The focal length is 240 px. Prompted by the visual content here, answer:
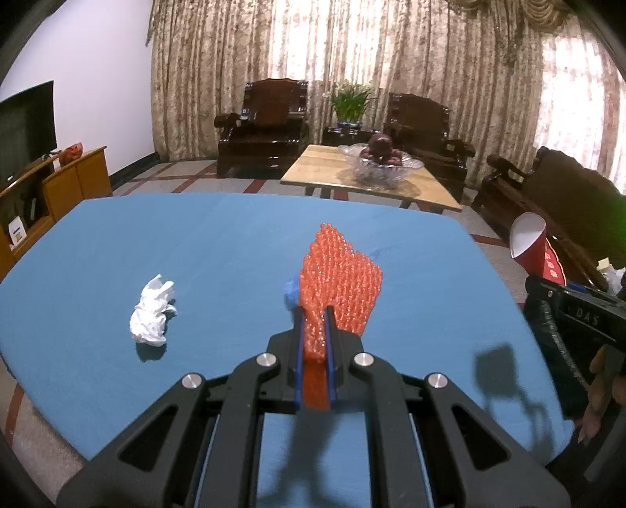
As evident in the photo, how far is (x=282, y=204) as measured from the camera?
0.53 meters

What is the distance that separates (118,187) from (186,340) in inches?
117.47

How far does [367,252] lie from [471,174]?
3.23 m

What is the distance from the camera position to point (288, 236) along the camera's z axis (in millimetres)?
429

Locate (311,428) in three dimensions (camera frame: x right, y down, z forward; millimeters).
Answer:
(-3, 158, 180)

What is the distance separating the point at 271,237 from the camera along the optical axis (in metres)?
0.42

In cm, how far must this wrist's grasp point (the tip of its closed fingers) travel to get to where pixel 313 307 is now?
0.9

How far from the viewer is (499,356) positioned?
0.23 m

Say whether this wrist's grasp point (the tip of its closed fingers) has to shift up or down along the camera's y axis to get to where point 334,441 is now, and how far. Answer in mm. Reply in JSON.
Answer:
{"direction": "down", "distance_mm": 134}

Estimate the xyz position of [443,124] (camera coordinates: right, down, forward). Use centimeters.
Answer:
(149.5, -152.2, 219.2)

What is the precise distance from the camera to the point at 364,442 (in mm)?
168

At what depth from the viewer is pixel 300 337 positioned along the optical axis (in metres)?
0.09

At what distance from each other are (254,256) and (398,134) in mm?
2074

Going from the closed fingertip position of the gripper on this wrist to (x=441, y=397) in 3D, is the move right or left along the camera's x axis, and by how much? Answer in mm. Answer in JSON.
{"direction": "right", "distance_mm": 36}

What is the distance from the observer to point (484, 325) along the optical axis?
27.9 cm

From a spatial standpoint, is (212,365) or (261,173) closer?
(212,365)

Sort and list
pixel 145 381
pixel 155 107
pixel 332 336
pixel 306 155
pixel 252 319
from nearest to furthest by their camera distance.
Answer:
pixel 332 336 → pixel 145 381 → pixel 252 319 → pixel 306 155 → pixel 155 107

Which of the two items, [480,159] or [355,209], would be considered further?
[480,159]

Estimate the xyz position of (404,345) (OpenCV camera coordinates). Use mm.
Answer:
(106, 107, 259)

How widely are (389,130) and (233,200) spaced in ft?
7.31

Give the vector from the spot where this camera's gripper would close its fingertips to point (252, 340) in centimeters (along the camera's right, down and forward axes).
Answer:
(-7.0, 6.2, 12.4)

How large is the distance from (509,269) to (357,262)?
5.559ft

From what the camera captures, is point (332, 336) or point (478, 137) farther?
point (478, 137)

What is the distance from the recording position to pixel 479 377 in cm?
21.4

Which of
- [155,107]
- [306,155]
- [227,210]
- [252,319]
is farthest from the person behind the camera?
[155,107]

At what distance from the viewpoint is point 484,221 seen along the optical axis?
1.81 m

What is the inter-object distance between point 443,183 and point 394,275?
84.11 inches
